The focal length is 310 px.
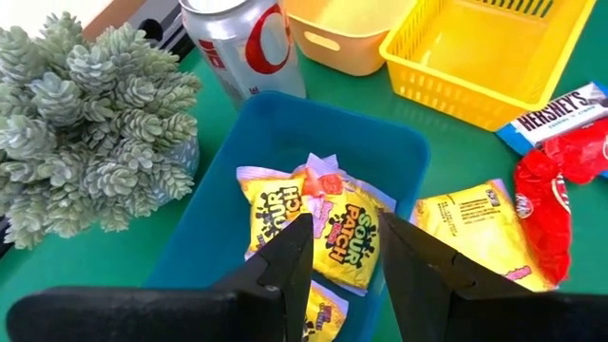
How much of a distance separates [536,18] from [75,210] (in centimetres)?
38.6

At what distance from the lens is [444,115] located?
25.8 cm

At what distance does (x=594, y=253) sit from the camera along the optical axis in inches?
7.97

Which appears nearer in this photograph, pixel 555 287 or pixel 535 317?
pixel 535 317

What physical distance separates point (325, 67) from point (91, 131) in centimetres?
20.1

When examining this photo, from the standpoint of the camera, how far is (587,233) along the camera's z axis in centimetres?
20.7

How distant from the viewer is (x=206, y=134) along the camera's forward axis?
0.291 m

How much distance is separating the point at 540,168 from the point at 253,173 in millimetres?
200

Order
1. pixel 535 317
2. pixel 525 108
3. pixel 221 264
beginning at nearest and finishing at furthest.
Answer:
pixel 535 317
pixel 525 108
pixel 221 264

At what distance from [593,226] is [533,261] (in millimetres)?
51

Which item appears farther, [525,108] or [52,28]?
[525,108]

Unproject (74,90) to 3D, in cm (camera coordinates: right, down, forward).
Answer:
(-11.9, -4.3, 15.7)

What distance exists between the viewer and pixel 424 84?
0.749ft

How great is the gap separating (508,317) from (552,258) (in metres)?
0.194

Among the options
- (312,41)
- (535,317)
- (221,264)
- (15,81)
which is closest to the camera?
(535,317)

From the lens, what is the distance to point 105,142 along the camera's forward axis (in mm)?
184

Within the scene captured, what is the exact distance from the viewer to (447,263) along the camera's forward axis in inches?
2.64

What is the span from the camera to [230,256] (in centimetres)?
23.7

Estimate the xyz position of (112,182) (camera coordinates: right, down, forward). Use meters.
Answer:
(-0.102, 0.004, 0.160)

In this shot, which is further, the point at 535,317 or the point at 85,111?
the point at 85,111

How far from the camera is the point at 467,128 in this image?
0.250m

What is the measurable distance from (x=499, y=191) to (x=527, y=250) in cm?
4.4

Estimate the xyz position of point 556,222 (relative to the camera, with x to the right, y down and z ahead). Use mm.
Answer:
(156, 30, 191)
